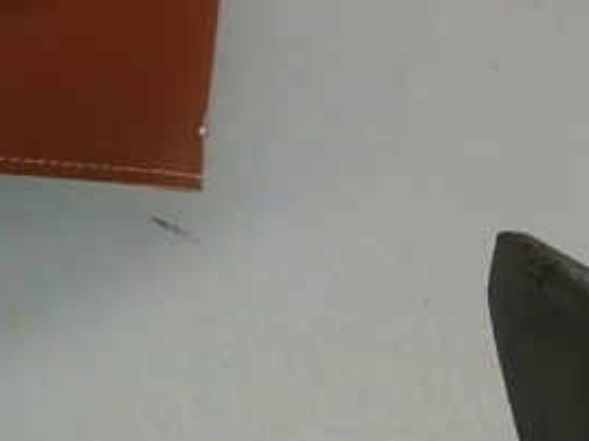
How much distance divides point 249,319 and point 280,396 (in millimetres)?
21

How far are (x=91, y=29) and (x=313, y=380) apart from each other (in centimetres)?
10.7

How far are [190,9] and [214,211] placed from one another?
0.171 ft

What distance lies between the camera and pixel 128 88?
0.22 m

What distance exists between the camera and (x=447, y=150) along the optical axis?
0.27 metres

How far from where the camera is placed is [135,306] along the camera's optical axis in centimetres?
23.6

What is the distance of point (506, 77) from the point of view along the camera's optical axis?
278 mm

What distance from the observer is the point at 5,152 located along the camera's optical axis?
0.21 meters

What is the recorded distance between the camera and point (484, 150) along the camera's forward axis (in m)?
0.27

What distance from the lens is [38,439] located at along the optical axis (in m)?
0.23

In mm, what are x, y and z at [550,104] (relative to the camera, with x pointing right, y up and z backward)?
(75, 35, -283)

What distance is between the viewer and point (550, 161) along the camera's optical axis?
28.1 cm

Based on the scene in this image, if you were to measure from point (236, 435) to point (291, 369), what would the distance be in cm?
2.2

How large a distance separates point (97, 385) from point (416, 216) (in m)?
0.10

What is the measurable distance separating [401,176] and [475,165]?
0.02 meters

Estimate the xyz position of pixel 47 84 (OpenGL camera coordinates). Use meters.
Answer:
(-0.058, 0.032, -0.216)

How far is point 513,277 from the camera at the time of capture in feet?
0.47

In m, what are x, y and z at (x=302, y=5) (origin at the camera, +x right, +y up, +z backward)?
(0.002, 0.059, -0.257)
